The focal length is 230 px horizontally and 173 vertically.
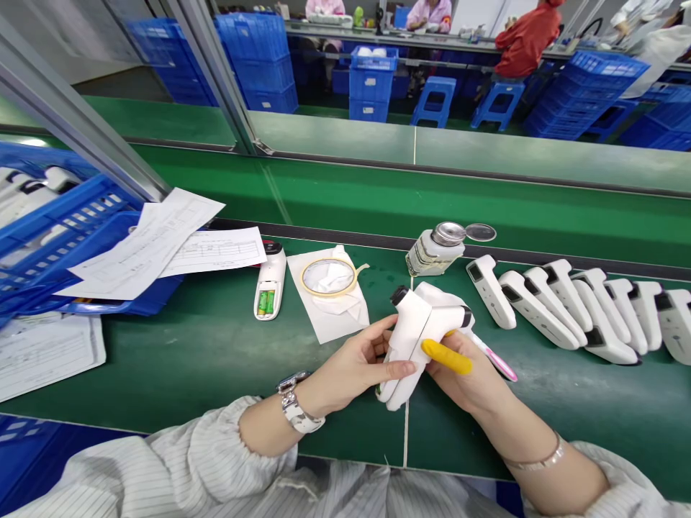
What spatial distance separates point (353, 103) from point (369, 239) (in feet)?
8.90

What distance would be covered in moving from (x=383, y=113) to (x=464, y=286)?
281.3 centimetres

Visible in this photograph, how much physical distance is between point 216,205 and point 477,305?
1.498ft

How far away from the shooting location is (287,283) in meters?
0.37

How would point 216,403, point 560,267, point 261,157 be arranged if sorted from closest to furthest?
point 216,403 → point 560,267 → point 261,157

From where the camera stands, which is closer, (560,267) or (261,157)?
(560,267)

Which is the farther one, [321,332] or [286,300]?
[286,300]

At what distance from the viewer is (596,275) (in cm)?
32.8

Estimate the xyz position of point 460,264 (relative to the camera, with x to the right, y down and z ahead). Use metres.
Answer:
(0.201, 0.012, 0.376)

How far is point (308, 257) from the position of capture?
0.39 metres

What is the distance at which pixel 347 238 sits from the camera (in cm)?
40.3

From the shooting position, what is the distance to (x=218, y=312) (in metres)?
0.35

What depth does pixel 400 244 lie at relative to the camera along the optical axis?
15.24 inches

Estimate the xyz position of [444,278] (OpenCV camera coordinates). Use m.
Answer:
(0.167, 0.044, 0.365)

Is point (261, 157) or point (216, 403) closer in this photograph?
point (216, 403)

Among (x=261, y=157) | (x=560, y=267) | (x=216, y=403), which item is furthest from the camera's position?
(x=261, y=157)

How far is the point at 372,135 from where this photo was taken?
2.371 ft

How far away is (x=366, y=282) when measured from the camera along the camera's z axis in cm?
36.7

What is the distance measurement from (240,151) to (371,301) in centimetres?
62.1

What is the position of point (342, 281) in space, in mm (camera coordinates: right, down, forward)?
(-3, 47, 356)

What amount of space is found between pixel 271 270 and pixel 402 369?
0.817 feet

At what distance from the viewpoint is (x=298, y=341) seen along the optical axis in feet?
1.01

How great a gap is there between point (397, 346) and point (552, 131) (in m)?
3.30
